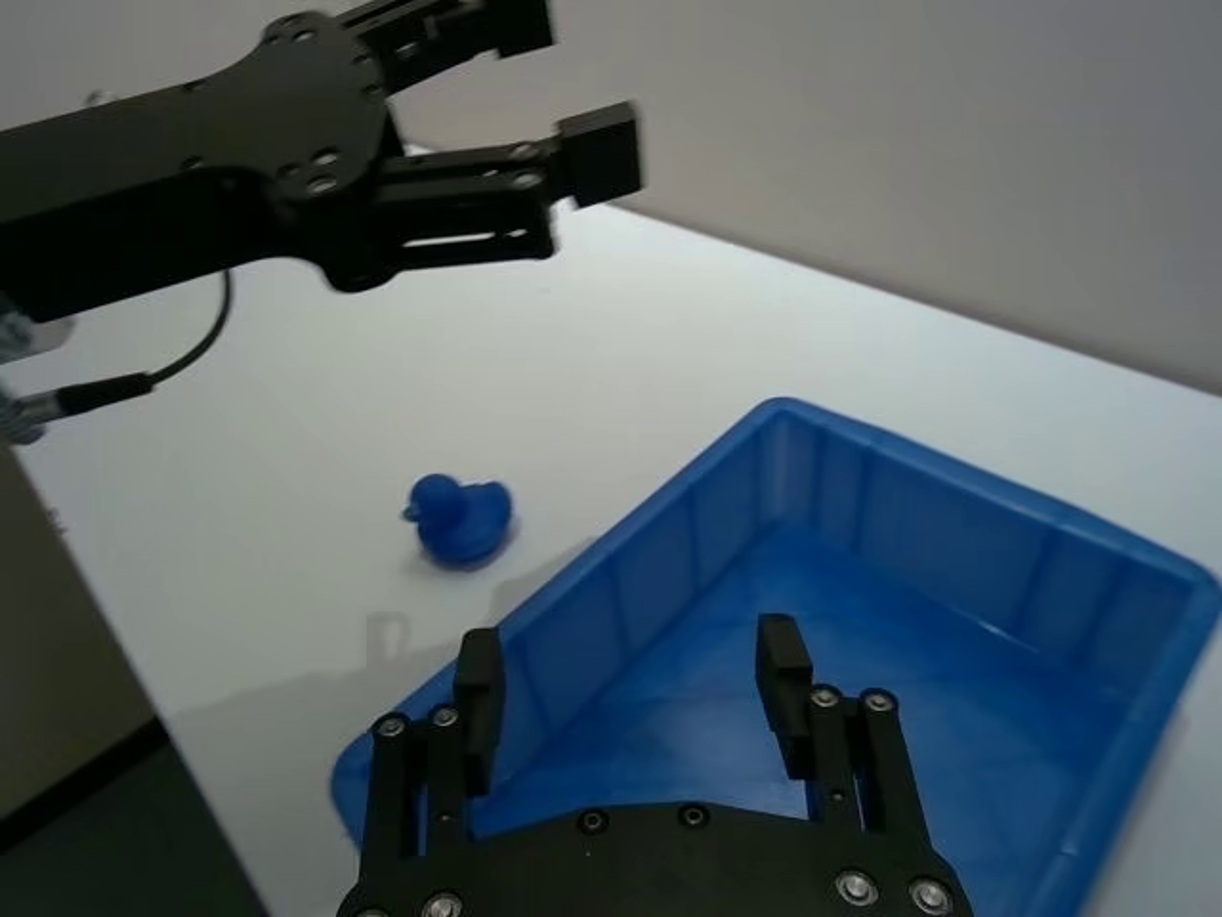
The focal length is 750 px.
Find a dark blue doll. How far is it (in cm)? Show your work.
Pixel: (457, 520)
Endpoints: (405, 516), (511, 531)
Span in pixels = sqrt((511 - 405)^2 + (531 - 516)^2) = 107 px
Actual span ≈ 5.3 cm
Distance = focal length * actual span / span in pixels = 750 * 5.3 / 107 = 37.1 cm
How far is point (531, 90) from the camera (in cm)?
69.6
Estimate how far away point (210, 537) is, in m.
0.419
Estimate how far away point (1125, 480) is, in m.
0.376
